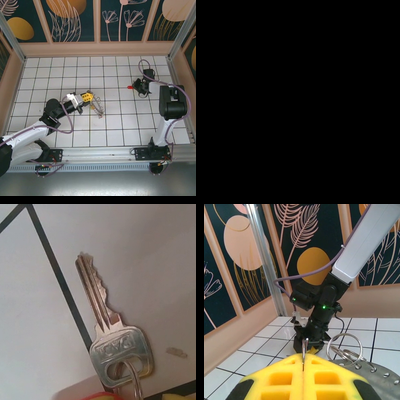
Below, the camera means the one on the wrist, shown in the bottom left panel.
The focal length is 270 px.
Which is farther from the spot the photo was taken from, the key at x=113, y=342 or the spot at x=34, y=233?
My answer is the spot at x=34, y=233.

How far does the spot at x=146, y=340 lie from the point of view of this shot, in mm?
Its depth is about 93 mm.

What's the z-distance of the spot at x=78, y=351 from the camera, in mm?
It's about 112 mm away.

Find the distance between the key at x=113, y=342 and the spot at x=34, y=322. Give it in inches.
Estimated: 1.7 in.

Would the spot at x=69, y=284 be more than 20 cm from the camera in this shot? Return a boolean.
False

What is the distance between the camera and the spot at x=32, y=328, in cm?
Looks like 12.8 cm.

